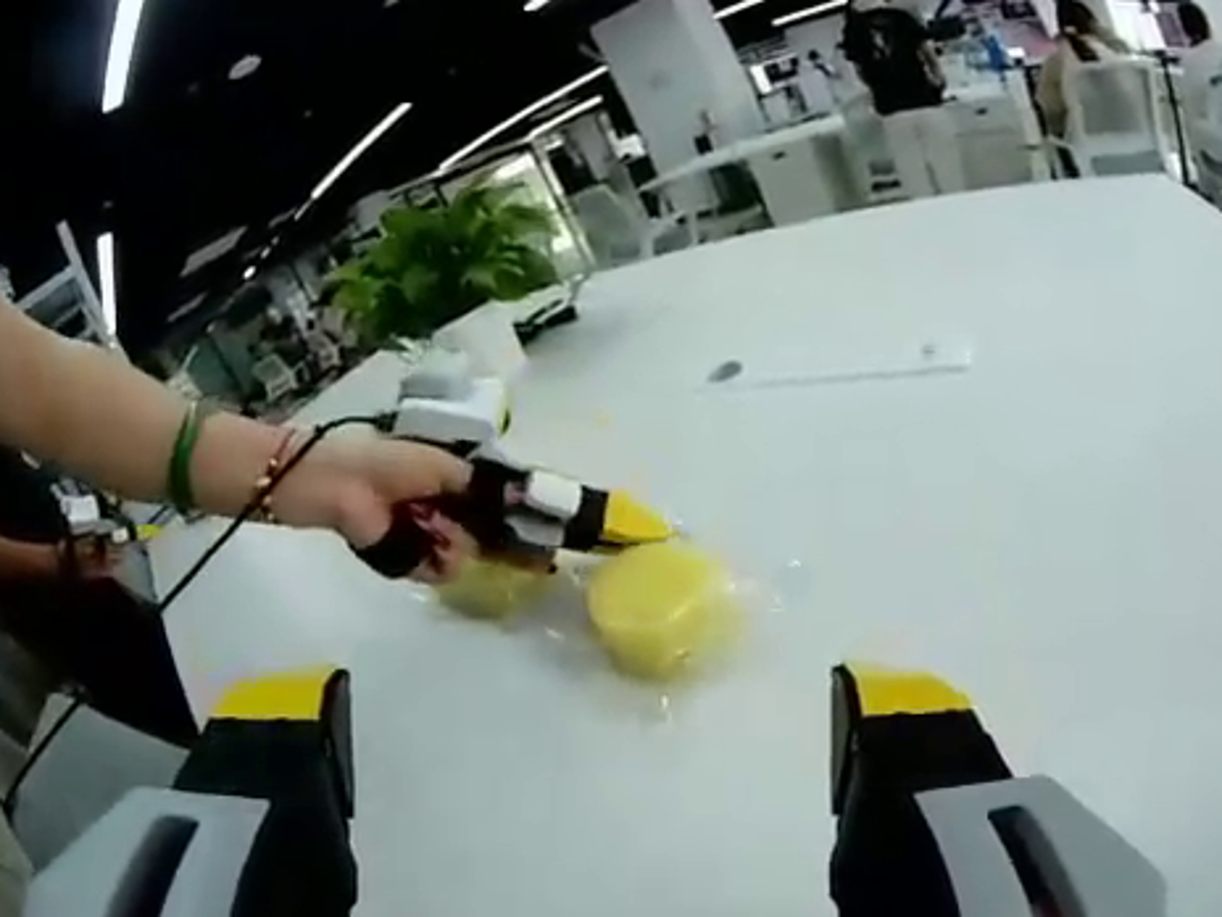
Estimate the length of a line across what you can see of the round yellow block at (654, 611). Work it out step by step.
Real size ≈ 7.7 cm
Endpoints: (603, 637), (728, 574)
Size in the image = √((728 − 603)² + (637 − 574)²) = 140 px
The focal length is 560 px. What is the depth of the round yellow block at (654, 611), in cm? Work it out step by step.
Depth = focal length × real size / size in the image = 560 × 7.7 / 140 = 30.8 cm
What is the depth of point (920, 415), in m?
0.365
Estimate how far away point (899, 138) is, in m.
2.092
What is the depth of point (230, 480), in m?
0.276
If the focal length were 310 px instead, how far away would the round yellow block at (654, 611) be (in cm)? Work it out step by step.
Depth = focal length × real size / size in the image = 310 × 7.7 / 140 = 17.1 cm
